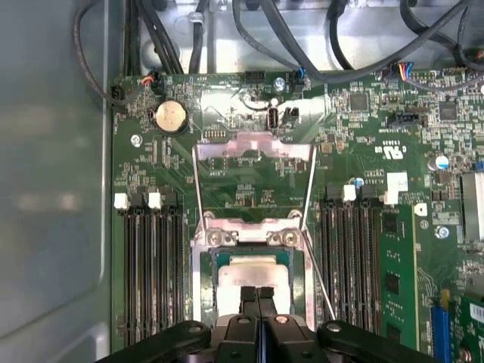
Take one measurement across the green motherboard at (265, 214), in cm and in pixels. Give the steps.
Physical span ≈ 22.5 cm
Opposite edges: (112, 211), (471, 218)
Span in pixels = √((471 − 112)² + (218 − 211)²) = 359 px
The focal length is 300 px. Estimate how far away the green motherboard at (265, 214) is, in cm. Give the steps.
Depth = focal length × physical span ÷ span in pixels = 300 × 22.5 ÷ 359 = 18.8 cm
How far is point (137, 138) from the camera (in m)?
0.20
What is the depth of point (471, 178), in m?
0.18
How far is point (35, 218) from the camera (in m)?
0.13
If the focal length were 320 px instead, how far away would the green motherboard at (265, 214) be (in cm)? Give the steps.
Depth = focal length × physical span ÷ span in pixels = 320 × 22.5 ÷ 359 = 20.1 cm
